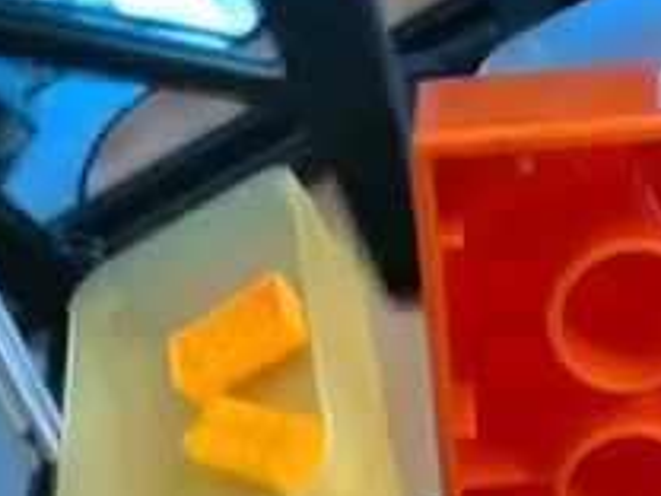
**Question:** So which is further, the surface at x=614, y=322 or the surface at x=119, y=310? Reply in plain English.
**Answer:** My answer is the surface at x=119, y=310.

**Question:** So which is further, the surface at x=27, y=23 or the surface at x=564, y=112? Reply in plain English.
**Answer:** My answer is the surface at x=27, y=23.

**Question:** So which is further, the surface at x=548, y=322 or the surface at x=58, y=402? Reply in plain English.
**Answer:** My answer is the surface at x=58, y=402.

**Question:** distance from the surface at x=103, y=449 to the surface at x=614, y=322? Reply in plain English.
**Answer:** It comes to 0.407 m.

